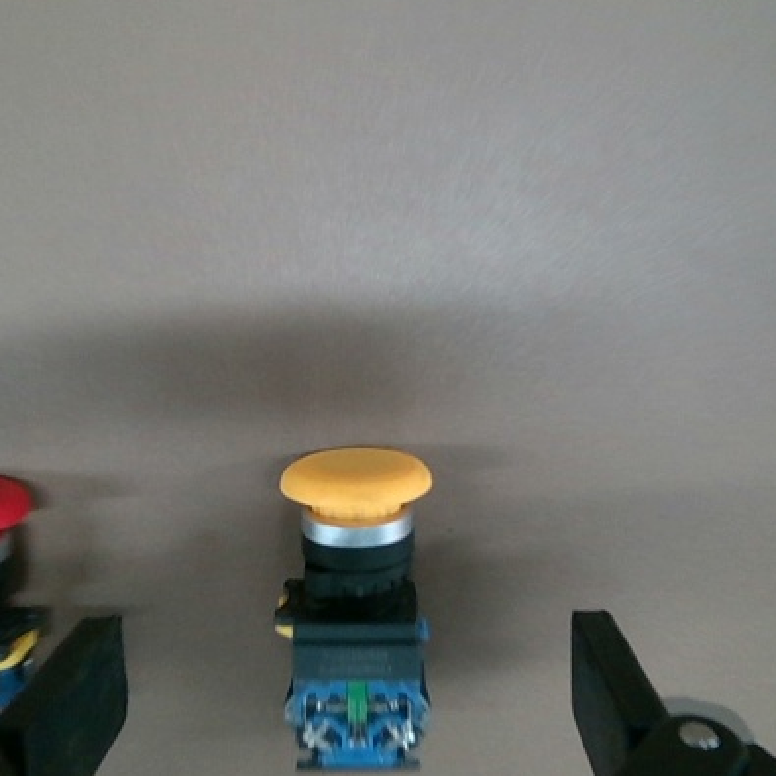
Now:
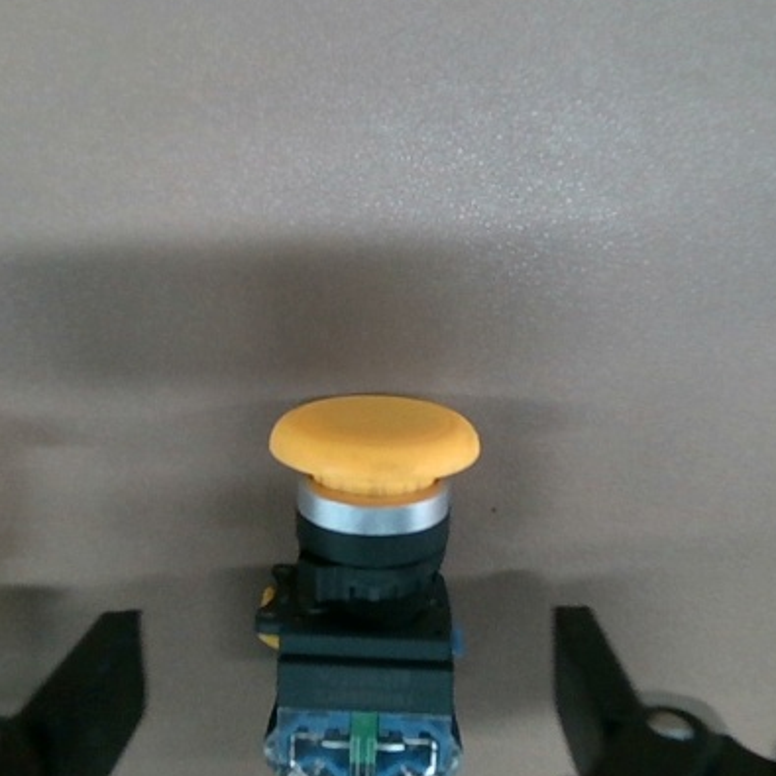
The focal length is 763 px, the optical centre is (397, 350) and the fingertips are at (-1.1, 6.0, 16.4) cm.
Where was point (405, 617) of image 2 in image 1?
[384, 608]
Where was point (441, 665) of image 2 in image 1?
[410, 642]
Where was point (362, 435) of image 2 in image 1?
[346, 476]
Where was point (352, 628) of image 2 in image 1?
[345, 618]
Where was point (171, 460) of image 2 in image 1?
[206, 503]
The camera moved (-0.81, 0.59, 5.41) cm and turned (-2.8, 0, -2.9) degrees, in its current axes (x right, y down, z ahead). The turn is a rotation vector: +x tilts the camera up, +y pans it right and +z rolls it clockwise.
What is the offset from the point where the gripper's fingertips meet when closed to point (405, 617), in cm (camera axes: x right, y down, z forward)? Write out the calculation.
Match in image 1: (384, 608)
Lens distortion: small
Without the rotation = (384, 608) rotated by (2.8, 0, 2.9) degrees = (372, 566)
Shift in y = 566 - 617 = -51 px
Pixels from centre = 566 - 350 = 216 px
Depth = (focal length * move down - pixels from centre * move ahead) / shift = (763 * 0.59 - 216 * 5.41) / (-51) = (450.17 - 1168.56) / (-51) = -718.39 / (-51) = 14.1 cm
Right of the camera = (x - centre x) * depth / focal length = (405 - 397) * 14.1 / 763 = 0.1 cm
Down from the camera = (y - centre y) * depth / focal length = (617 - 350) * 14.1 / 763 = 4.9 cm
Offset = (right, down, depth) - fingertips = (0.1, 4.9, 14.1) - (-1.1, 6.0, 16.4) = (1.2, -1.1, -2.3) cm
Between the fingers? maybe
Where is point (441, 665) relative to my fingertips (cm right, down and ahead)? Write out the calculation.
Match in image 1: (410, 642)
Lens distortion: small
Without the rotation = (410, 642) rotated by (2.8, 0, 2.9) degrees = (396, 600)
Shift in y = 600 - 665 = -65 px
Pixels from centre = 600 - 350 = 250 px
Depth = (focal length * move down - pixels from centre * move ahead) / shift = (763 * 0.59 - 250 * 5.41) / (-65) = (450.17 - 1352.5) / (-65) = -902.33 / (-65) = 13.9 cm
Right of the camera = (x - centre x) * depth / focal length = (441 - 397) * 13.9 / 763 = 0.8 cm
Down from the camera = (y - centre y) * depth / focal length = (665 - 350) * 13.9 / 763 = 5.7 cm
Offset = (right, down, depth) - fingertips = (0.8, 5.7, 13.9) - (-1.1, 6.0, 16.4) = (1.9, -0.3, -2.5) cm
Between the fingers? maybe
